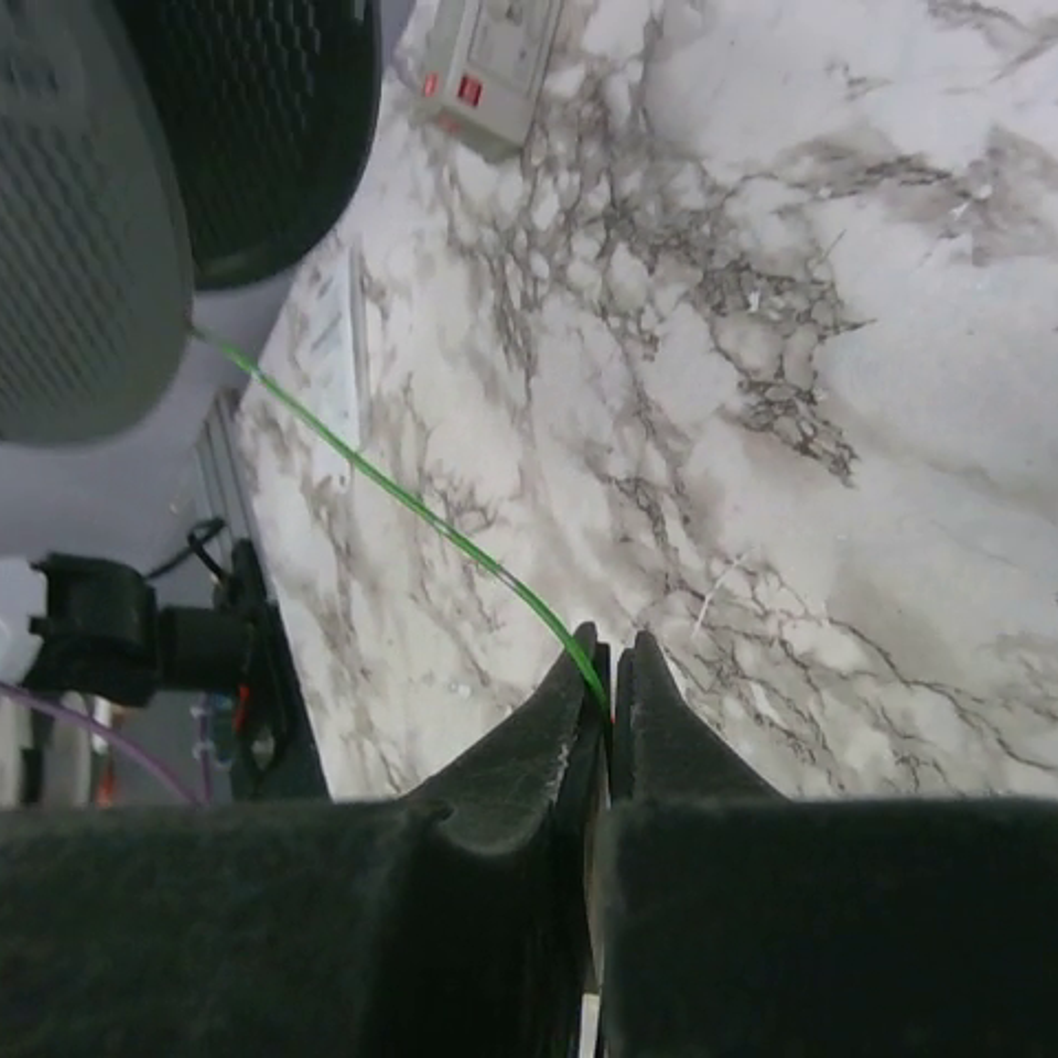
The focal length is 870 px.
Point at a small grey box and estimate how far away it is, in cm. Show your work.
Pixel: (490, 45)
Endpoints: (426, 55), (541, 84)
Apparent span = √((541 − 426)² + (84 − 55)²) = 119 px
Actual span ≈ 6.2 cm
Depth = focal length × actual span ÷ apparent span = 870 × 6.2 ÷ 119 = 45.3 cm
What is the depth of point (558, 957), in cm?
6.8
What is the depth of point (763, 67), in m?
0.359
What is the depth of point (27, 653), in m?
0.523
